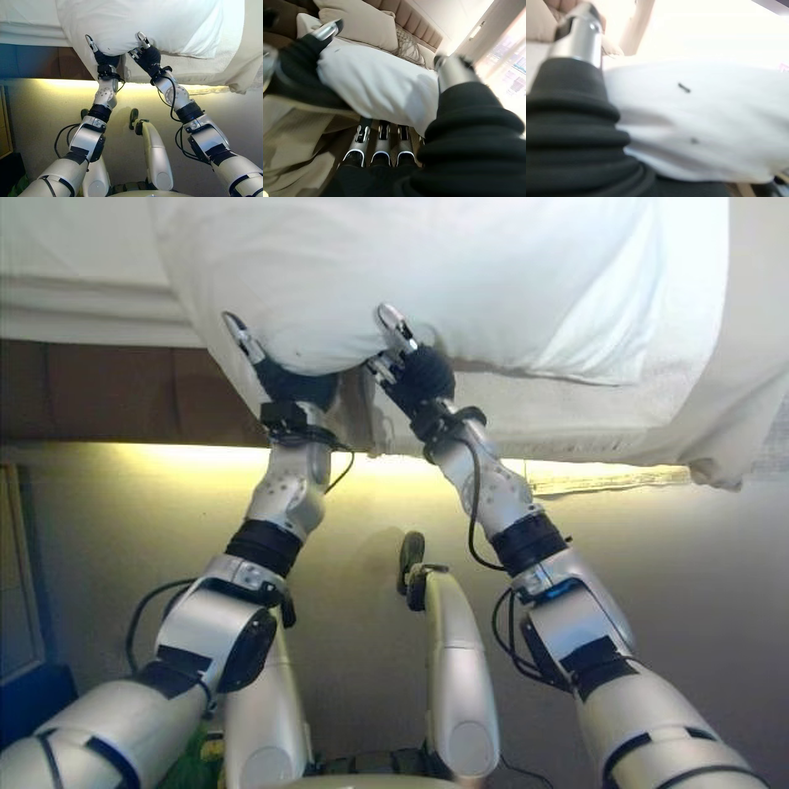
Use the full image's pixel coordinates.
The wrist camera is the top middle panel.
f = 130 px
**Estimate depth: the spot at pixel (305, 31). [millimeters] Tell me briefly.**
Measured from the camera, the spot at pixel (305, 31) is 706mm away.

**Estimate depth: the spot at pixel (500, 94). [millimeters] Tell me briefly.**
Measured from the camera, the spot at pixel (500, 94) is 2388mm away.

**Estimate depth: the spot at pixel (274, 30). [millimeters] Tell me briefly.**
Measured from the camera, the spot at pixel (274, 30) is 725mm away.

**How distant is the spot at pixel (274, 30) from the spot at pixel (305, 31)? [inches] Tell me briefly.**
The distance of the spot at pixel (305, 31) from the spot at pixel (274, 30) is about 7.6in.

